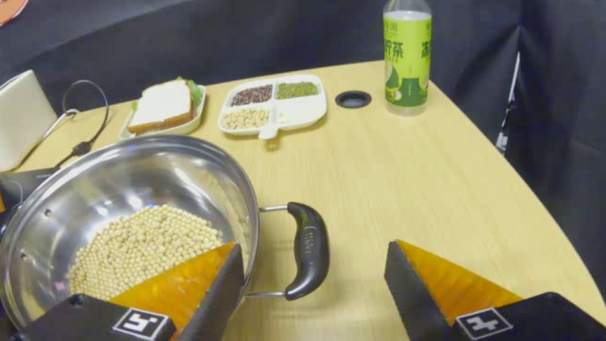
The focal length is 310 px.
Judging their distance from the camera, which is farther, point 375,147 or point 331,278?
point 375,147

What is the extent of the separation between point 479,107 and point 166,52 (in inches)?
34.32

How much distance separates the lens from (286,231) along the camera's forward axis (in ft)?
0.91

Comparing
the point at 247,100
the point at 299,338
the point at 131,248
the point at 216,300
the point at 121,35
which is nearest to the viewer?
the point at 216,300

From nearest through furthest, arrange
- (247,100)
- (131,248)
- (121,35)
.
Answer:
(131,248), (247,100), (121,35)

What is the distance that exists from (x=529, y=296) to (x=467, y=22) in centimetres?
70.6

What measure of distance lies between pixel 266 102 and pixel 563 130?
2.256 feet

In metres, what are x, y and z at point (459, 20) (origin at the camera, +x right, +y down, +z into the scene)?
(0.387, -0.406, 0.576)

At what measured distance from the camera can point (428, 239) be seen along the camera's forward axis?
241 mm

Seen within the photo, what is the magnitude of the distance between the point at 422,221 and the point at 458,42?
0.62 meters

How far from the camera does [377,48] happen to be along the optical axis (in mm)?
655

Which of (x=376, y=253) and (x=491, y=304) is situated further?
(x=376, y=253)

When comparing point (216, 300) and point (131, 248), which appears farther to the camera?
point (131, 248)

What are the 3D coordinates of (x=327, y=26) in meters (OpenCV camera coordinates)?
(0.056, -0.372, 0.614)

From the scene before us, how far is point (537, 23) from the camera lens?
1.575ft

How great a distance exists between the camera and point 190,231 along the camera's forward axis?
10.44 inches

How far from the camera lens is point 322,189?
12.36 inches

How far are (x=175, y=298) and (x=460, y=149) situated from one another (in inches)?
13.01

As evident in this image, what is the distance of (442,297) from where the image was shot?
92mm

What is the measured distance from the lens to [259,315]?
0.21 m

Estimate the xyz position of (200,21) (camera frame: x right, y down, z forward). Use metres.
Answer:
(-0.239, -0.375, 0.578)

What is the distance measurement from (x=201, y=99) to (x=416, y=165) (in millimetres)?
382

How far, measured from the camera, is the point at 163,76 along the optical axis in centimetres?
65.8
